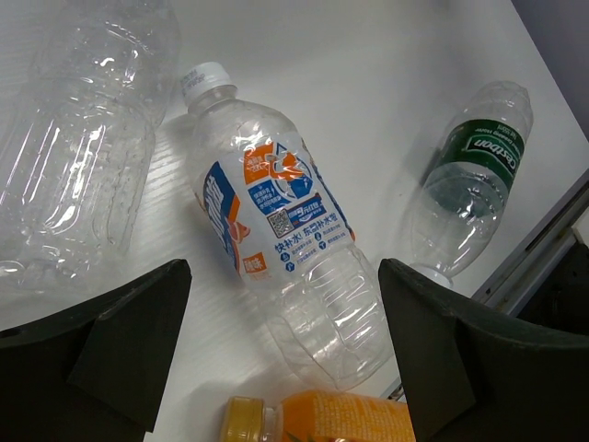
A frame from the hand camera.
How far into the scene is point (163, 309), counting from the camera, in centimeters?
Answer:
12.2 cm.
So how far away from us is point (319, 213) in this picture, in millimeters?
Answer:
191 mm.
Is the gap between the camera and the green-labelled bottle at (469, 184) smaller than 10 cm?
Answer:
No.
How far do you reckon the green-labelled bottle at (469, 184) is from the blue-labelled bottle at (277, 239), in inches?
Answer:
6.7 in.
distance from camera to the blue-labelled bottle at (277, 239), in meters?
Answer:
0.179 m.
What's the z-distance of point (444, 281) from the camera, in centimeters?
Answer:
24.7 cm.
